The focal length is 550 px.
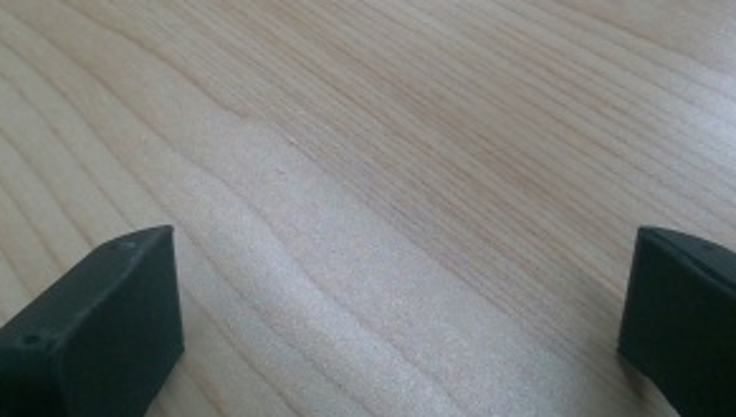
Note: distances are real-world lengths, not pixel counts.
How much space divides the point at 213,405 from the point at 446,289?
0.047 m

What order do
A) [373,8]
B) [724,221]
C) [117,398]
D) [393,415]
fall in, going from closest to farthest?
1. [117,398]
2. [393,415]
3. [724,221]
4. [373,8]

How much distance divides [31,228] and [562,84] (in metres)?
0.122

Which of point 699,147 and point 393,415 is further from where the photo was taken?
point 699,147

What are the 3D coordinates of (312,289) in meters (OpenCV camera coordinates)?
(-0.011, 0.015, 0.105)

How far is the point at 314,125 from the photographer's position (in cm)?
12.5

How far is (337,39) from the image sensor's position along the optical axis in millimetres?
138

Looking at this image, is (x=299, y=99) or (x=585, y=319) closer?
(x=585, y=319)

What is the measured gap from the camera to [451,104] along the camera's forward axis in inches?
5.06

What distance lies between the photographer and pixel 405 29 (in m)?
0.141

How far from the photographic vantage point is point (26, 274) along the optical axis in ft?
0.345

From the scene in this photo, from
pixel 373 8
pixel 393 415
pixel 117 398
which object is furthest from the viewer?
pixel 373 8

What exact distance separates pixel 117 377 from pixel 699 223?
111 mm

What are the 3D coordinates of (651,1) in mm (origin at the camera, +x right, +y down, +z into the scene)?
(75, -55, 148)

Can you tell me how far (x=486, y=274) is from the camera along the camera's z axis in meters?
0.107

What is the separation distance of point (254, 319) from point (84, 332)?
43mm

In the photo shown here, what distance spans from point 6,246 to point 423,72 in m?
0.098

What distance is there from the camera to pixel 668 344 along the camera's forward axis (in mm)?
78

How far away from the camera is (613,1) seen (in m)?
0.147

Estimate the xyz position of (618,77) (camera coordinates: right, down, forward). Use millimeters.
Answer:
(60, -32, 134)

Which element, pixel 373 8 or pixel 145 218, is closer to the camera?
pixel 145 218

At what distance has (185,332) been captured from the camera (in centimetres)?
10.0

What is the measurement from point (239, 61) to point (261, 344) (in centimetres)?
7.1
